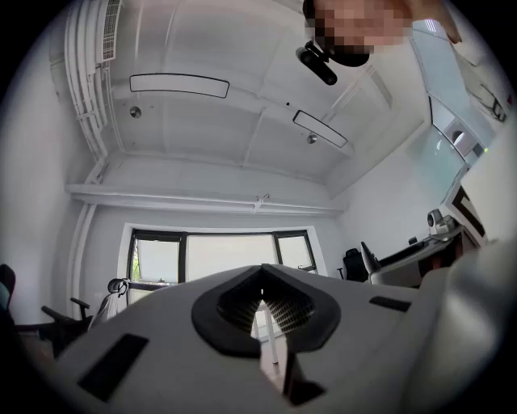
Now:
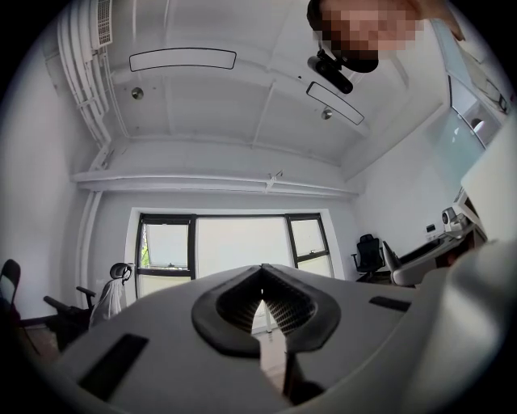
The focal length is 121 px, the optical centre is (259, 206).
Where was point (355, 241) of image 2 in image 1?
[341, 255]
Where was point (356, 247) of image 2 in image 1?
[342, 261]
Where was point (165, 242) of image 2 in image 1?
[156, 258]
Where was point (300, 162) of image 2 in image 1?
[287, 182]
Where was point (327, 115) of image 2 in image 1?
[312, 139]
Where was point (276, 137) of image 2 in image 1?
[265, 158]
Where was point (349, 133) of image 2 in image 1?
[334, 153]
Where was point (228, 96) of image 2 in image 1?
[221, 120]
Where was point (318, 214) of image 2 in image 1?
[305, 231]
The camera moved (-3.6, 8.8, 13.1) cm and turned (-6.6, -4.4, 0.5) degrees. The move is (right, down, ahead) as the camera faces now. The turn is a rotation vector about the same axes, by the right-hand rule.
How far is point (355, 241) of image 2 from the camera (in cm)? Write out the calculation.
Same point in image 1: (341, 255)
Lens distortion: too large to triangulate
Estimated depth ≈ 235.7 cm
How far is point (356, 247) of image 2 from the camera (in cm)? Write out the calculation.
Same point in image 1: (342, 261)
Lens distortion: too large to triangulate
Estimated depth ≈ 230.3 cm
